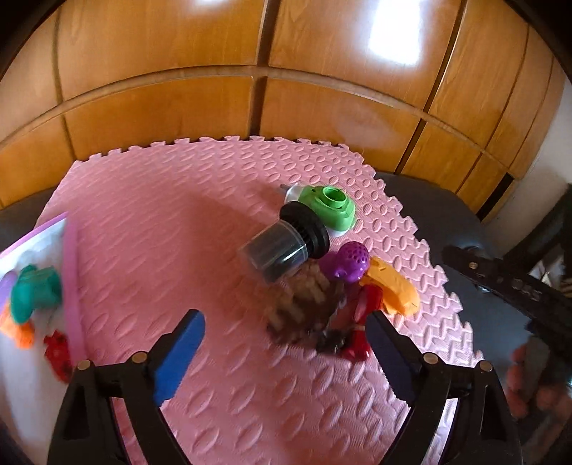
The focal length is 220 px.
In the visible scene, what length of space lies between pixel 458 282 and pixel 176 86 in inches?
20.67

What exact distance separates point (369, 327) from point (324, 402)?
0.09 metres

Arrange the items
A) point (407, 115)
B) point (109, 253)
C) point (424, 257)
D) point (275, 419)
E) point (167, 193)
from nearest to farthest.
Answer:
point (275, 419) < point (109, 253) < point (167, 193) < point (424, 257) < point (407, 115)

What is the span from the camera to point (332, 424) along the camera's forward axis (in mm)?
125

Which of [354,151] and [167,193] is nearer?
[167,193]

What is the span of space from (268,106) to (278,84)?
0.05m

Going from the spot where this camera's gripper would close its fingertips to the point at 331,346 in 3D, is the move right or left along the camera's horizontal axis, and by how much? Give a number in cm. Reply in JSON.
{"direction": "right", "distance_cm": 3.5}

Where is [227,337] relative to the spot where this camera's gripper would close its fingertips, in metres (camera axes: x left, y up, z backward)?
(0.043, -0.032, -0.026)

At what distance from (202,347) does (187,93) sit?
0.36 m

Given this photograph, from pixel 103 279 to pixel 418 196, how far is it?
20.61 inches

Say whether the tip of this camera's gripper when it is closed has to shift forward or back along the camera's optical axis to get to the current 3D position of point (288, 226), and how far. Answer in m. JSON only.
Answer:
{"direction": "forward", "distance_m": 0.042}

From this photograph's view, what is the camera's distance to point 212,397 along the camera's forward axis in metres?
0.12

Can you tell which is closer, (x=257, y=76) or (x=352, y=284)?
(x=352, y=284)

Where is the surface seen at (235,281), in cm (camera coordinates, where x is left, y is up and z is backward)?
(4.3, -2.7, -18.7)

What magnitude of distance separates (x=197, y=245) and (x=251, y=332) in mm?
98

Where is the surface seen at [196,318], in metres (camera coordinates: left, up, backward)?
(0.042, -0.032, -0.095)

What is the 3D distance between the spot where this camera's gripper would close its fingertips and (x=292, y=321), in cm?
1.6

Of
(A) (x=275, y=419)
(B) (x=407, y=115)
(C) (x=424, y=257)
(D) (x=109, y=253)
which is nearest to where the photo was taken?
(A) (x=275, y=419)

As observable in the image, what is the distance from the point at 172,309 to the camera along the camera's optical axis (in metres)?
0.16

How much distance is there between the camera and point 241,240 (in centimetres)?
21.5

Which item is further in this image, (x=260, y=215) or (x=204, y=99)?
(x=204, y=99)

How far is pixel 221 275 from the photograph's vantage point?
0.19 metres

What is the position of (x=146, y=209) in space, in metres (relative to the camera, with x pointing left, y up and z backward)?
(0.160, 0.047, -0.216)

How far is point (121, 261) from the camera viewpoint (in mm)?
171

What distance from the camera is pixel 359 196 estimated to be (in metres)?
0.30

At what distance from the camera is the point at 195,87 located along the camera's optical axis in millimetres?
259

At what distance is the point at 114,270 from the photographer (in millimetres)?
164
